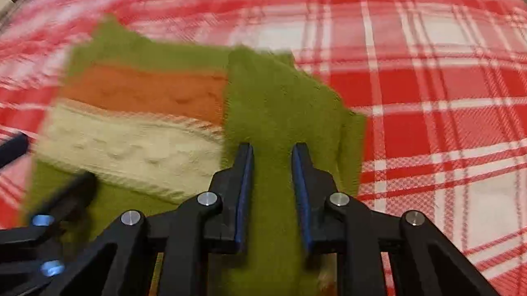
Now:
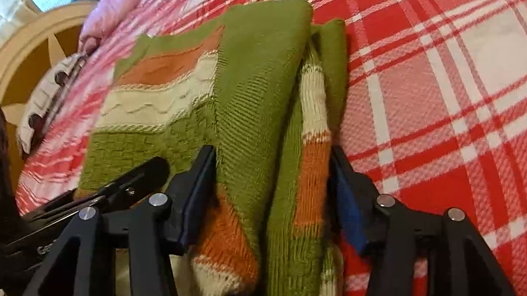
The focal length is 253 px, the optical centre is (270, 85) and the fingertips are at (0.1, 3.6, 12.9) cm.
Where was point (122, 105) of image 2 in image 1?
[67, 133]
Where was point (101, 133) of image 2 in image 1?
[41, 162]
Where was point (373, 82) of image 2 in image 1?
[379, 206]
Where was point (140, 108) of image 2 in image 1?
[89, 143]
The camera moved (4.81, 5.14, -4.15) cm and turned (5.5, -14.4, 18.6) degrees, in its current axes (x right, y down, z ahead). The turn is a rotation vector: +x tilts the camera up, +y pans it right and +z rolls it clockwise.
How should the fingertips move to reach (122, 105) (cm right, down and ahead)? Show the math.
Match in image 1: (67, 133)
Lens distortion: too large to triangulate
Depth ~ 18.0 cm
Right of the camera ~ -12.0 cm
Down from the camera ~ 1.7 cm
From the fingertips = (right, down, depth) - fingertips = (-12.0, 1.7, 18.0) - (0.1, 3.6, 12.9) = (-12.1, -1.9, 5.1) cm
Would the fingertips close on that exact spot? no
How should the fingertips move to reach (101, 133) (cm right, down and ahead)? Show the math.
Match in image 1: (41, 162)
Lens distortion: too large to triangulate
Depth ~ 16.7 cm
Right of the camera ~ -13.4 cm
Down from the camera ~ 3.8 cm
From the fingertips = (right, down, depth) - fingertips = (-13.4, 3.8, 16.7) - (0.1, 3.6, 12.9) = (-13.5, 0.2, 3.8) cm
Would the fingertips close on that exact spot? no
